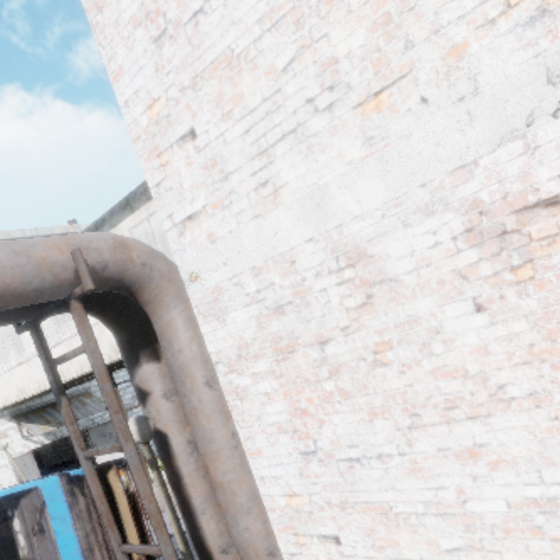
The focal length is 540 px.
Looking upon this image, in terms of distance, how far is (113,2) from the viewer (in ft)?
16.1

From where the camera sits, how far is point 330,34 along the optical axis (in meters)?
3.55

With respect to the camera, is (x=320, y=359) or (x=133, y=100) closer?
(x=320, y=359)

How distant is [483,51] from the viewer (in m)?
2.93

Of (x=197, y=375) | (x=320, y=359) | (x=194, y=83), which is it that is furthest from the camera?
(x=197, y=375)

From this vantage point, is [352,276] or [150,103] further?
[150,103]

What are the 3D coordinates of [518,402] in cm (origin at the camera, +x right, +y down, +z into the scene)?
(143, 74, 303)

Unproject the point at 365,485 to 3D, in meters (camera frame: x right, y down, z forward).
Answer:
(0.66, 1.58, 3.91)

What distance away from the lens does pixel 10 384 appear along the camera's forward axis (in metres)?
18.6

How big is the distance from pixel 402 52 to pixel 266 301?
199 cm

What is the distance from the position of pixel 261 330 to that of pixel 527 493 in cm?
231

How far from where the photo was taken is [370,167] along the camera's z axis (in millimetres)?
3485

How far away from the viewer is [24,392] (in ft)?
59.2

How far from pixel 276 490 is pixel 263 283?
1863 millimetres

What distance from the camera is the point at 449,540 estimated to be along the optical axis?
3.48 meters

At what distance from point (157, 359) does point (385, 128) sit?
4095 mm

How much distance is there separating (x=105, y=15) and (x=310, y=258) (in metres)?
2.84

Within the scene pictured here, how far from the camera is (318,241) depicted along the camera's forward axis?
12.7ft

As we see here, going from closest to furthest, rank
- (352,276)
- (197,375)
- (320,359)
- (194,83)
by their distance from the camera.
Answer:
(352,276) < (320,359) < (194,83) < (197,375)

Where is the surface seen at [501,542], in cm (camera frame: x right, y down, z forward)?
(146, 172, 322)

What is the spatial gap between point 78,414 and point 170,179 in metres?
19.5

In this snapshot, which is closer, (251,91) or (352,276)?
(352,276)

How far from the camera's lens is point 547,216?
9.20 ft
